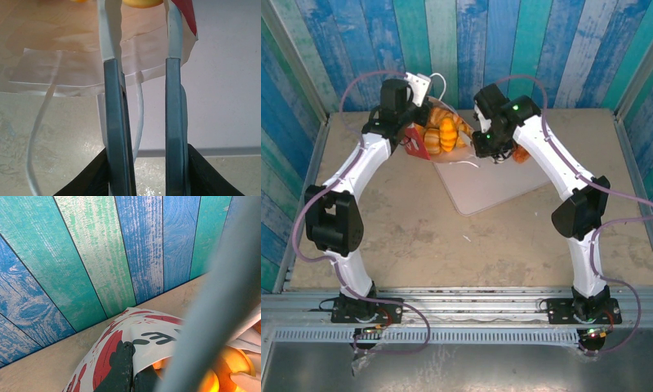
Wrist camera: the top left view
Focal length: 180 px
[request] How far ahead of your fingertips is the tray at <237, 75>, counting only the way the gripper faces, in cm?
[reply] 17.7
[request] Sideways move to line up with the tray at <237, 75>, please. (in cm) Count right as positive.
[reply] +13.2
